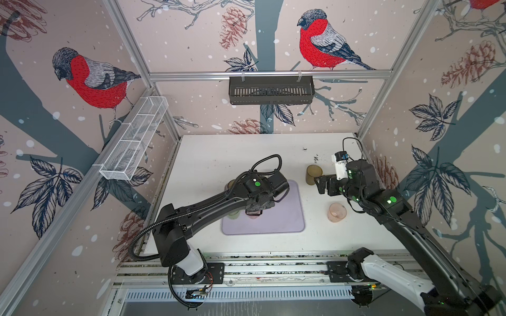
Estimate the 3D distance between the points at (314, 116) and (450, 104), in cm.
61.0
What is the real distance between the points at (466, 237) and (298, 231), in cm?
54.8
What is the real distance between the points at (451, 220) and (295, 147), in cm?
72.6
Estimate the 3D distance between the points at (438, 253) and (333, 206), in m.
0.439
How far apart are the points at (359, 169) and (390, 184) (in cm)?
63.2
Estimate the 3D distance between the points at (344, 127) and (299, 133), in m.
0.284
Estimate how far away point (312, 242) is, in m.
0.832
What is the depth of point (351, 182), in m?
0.544
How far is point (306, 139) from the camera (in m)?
1.213
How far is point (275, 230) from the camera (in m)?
0.857
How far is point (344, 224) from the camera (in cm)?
86.3
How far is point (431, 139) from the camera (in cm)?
72.9
